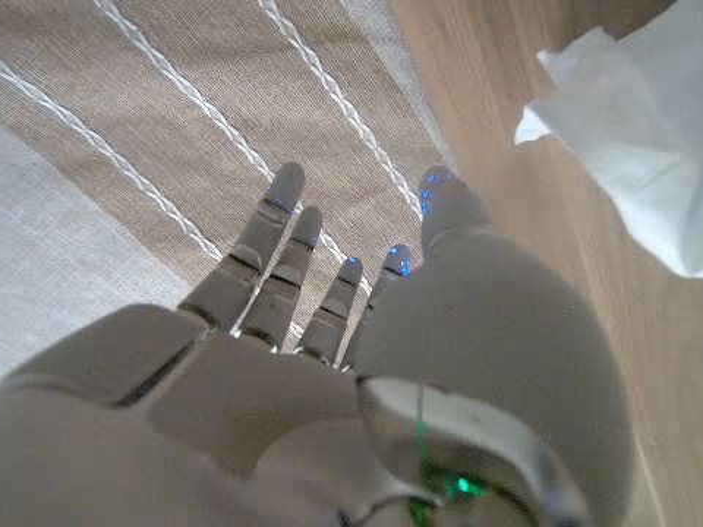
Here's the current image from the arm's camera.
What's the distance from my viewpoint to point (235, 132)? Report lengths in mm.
Roughly 342mm from the viewpoint.
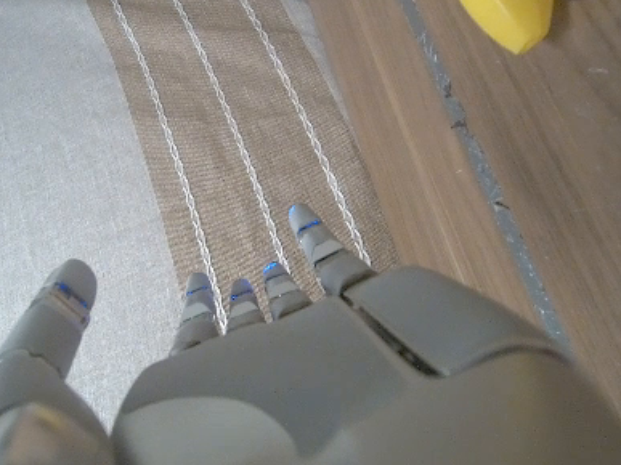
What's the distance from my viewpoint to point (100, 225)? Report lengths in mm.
Roughly 536mm from the viewpoint.
